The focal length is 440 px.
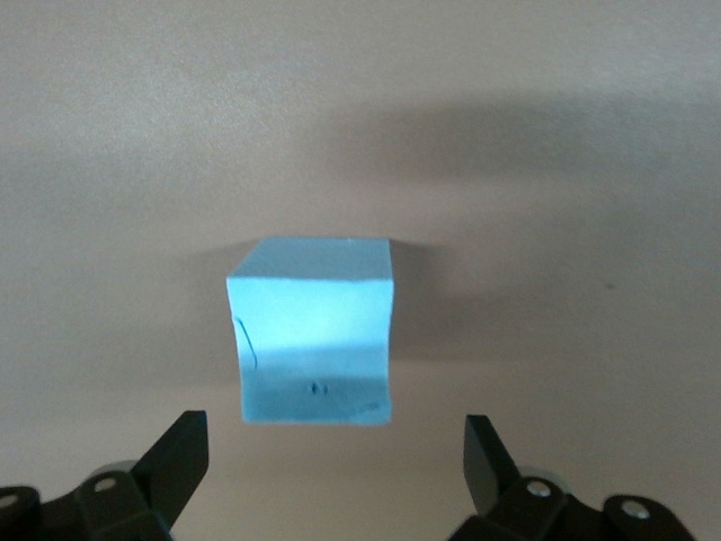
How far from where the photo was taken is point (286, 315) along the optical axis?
0.143m

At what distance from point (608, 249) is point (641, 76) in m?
0.075

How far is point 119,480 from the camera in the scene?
10.6cm

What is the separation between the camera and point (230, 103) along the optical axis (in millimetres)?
186

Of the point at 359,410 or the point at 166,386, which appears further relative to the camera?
the point at 166,386

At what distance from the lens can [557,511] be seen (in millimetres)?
97

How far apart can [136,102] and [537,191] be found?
0.180 m

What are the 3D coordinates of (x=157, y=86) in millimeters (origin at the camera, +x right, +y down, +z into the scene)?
(-88, -81, 184)

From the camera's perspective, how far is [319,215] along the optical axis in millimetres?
201

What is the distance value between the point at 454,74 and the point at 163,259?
0.156 meters

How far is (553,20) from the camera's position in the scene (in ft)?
0.572

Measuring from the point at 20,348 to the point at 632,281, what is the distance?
1.015 ft

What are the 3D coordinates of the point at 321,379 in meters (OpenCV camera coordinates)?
(-0.014, 0.035, 0.149)

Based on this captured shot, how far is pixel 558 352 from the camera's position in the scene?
0.220m

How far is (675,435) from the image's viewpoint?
9.25 inches

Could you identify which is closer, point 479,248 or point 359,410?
point 359,410

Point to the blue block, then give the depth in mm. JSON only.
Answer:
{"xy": [316, 338], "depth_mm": 145}

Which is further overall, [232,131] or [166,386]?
[166,386]
